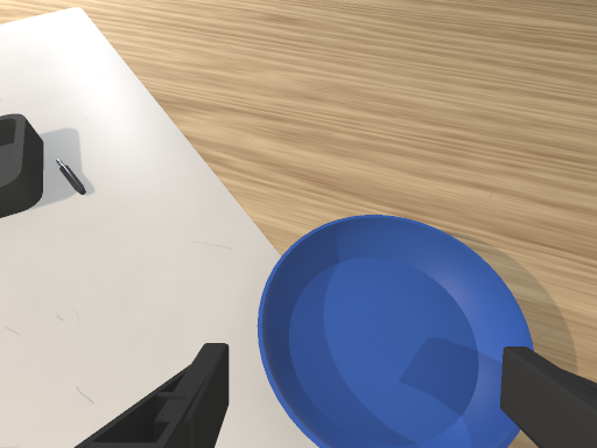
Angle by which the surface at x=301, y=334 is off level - 0 degrees
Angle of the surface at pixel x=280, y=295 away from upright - 28 degrees
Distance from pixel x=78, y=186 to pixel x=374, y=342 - 0.24 meters
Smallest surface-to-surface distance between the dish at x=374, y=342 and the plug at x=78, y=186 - 0.17 meters
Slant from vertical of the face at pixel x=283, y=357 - 38 degrees
